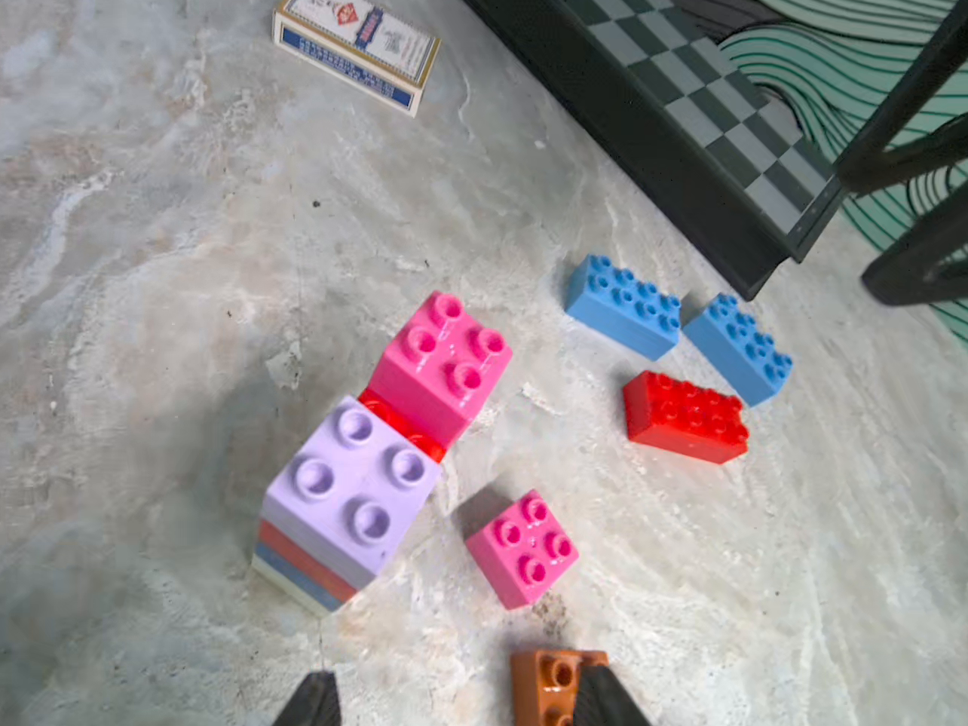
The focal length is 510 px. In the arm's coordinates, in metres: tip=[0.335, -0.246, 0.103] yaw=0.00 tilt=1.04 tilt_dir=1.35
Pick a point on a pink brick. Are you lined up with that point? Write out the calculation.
Pink brick: pixel (446, 358)
Spot straight below the gripper: (358, 703)
Gap right in the image ≈ 0.003 m
Gap up in the image ≈ 0.080 m
Image right, in the arm's axes = (cos(yaw), sin(yaw)) = (cos(0.00), sin(0.00)) = (1.000, 0.000)
Image up, in the arm's axes = (-sin(yaw), cos(yaw)) = (0.000, 1.000)
Move = gap right × image right + gap up × image up = 0.003 × (1.000, 0.000) + 0.080 × (0.000, 1.000) = (0.003, 0.080) m
New position = tip + move = (0.335, -0.246) + (0.003, 0.080) = (0.338, -0.166) m
Length of the move = √(0.003² + 0.080²) = 0.080 m
Lined up (within 0.02 m)? 0.080 ≥ 0.02, so no
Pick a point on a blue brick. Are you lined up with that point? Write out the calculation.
Blue brick: pixel (612, 301)
Spot straight below the gripper: (358, 703)
Gap right in the image ≈ 0.120 m
Gap up in the image ≈ 0.181 m
Image right, in the arm's axes = (cos(yaw), sin(yaw)) = (cos(0.00), sin(0.00)) = (1.000, 0.000)
Image up, in the arm's axes = (-sin(yaw), cos(yaw)) = (0.000, 1.000)
Move = gap right × image right + gap up × image up = 0.120 × (1.000, 0.000) + 0.181 × (0.000, 1.000) = (0.120, 0.181) m
New position = tip + move = (0.335, -0.246) + (0.120, 0.181) = (0.455, -0.065) m
Length of the move = √(0.120² + 0.181²) = 0.217 m
Lined up (within 0.02 m)? 0.217 ≥ 0.02, so no
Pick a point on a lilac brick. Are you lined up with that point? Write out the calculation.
Lilac brick: pixel (346, 496)
Spot straight below the gripper: (358, 703)
Gap right in the image ≈ -0.022 m
Gap up in the image ≈ 0.038 m
Image right, in the arm's axes = (cos(yaw), sin(yaw)) = (cos(0.00), sin(0.00)) = (1.000, 0.000)
Image up, in the arm's axes = (-sin(yaw), cos(yaw)) = (0.000, 1.000)
Move = gap right × image right + gap up × image up = -0.022 × (1.000, 0.000) + 0.038 × (0.000, 1.000) = (-0.022, 0.038) m
New position = tip + move = (0.335, -0.246) + (-0.022, 0.038) = (0.313, -0.208) m
Length of the move = √((-0.022)² + 0.038²) = 0.044 m
Lined up (within 0.02 m)? 0.044 ≥ 0.02, so no
